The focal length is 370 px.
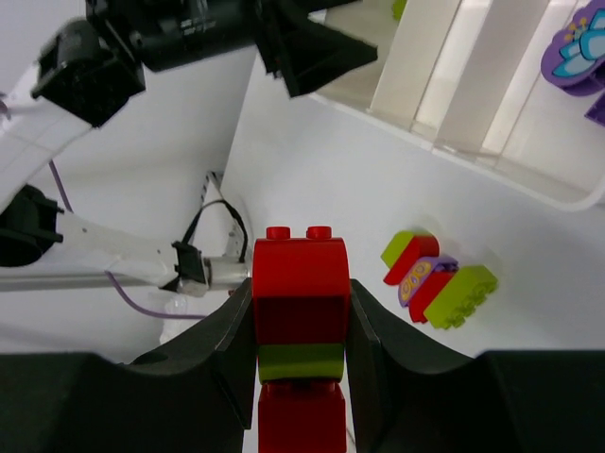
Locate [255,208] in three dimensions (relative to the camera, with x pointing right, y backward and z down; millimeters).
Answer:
(-104, -720, -45)

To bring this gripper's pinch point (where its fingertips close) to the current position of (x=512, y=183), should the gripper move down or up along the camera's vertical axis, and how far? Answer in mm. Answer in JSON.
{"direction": "up", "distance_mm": 51}

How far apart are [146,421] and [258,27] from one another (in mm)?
312

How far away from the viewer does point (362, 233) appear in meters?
0.465

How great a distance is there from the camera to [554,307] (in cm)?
28.3

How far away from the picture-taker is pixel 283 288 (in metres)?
0.118

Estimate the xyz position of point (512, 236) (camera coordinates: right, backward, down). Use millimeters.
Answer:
(171, -311, 4)

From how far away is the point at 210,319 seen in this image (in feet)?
0.321

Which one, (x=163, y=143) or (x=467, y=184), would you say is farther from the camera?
(x=163, y=143)

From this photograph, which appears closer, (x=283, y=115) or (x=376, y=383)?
(x=376, y=383)

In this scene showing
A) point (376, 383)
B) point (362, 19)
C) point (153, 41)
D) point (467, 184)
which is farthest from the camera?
point (362, 19)

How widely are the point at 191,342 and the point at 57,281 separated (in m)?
0.985

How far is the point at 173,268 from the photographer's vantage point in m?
0.620

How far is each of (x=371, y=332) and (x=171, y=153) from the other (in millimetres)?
897

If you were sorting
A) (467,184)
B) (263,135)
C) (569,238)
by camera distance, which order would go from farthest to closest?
(263,135) → (467,184) → (569,238)

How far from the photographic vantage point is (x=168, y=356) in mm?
72

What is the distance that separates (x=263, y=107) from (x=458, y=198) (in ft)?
1.549

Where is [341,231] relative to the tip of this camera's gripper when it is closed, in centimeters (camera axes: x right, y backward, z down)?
(4.6, -35.2, -2.1)

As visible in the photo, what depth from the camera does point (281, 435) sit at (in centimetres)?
12.7

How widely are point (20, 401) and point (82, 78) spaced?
363 millimetres

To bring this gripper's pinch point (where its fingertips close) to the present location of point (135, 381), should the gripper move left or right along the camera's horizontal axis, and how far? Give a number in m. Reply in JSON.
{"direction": "left", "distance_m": 0.017}

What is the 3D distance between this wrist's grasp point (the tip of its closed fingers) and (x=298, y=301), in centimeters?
3.1

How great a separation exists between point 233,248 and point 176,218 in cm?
32.9

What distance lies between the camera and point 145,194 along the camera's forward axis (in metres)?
0.929

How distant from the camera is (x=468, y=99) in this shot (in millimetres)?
295

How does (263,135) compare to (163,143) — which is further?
(163,143)

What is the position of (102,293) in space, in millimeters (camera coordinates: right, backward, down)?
(-587, -1048, 176)
